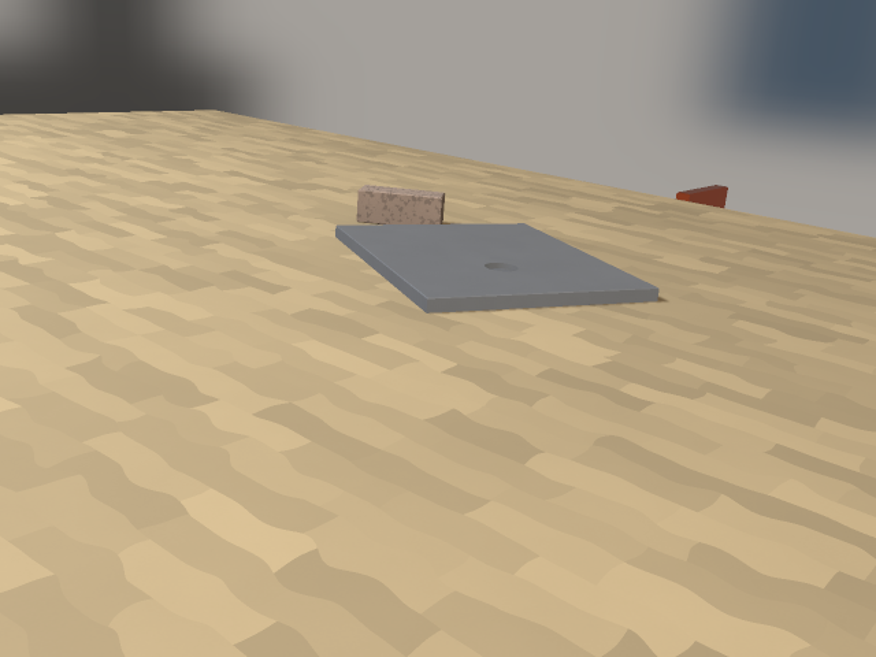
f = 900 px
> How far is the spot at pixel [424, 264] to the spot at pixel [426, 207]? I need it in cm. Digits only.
13.5
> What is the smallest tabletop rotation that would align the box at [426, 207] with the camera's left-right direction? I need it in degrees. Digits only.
7
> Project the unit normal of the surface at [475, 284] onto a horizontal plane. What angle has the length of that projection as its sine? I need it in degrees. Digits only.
0
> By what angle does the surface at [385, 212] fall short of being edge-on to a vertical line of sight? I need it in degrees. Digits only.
0
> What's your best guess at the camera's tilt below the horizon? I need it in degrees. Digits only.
19
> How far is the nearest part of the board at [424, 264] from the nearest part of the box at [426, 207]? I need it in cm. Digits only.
1.4
